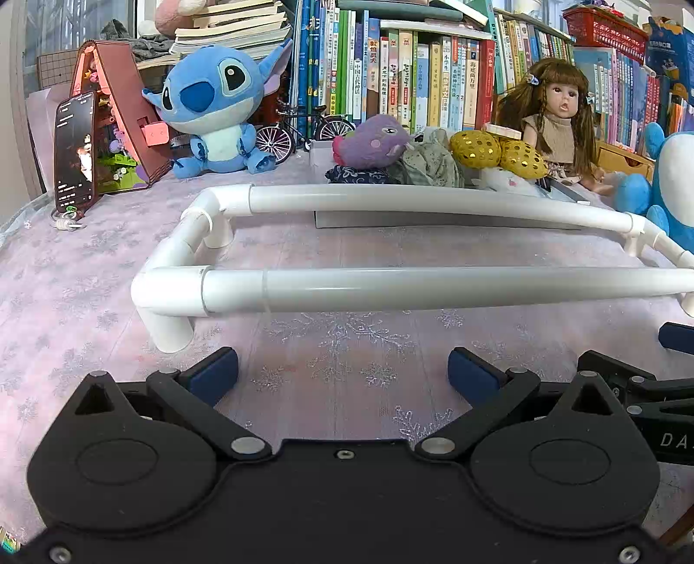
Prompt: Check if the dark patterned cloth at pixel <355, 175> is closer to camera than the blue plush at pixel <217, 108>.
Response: Yes.

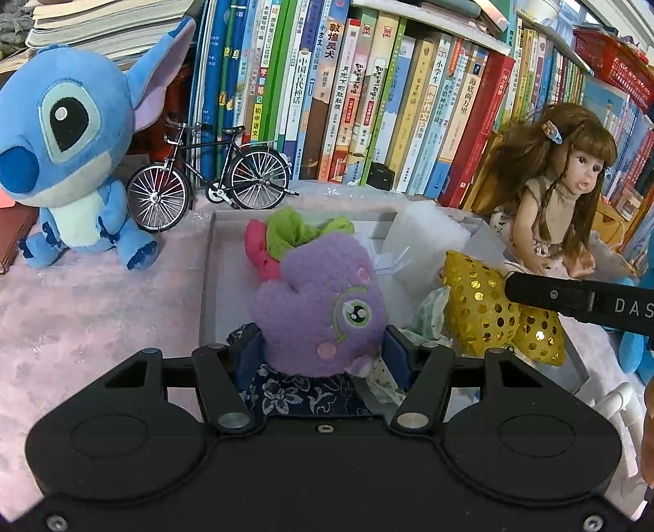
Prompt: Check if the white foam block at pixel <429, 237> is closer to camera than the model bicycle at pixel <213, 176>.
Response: Yes.

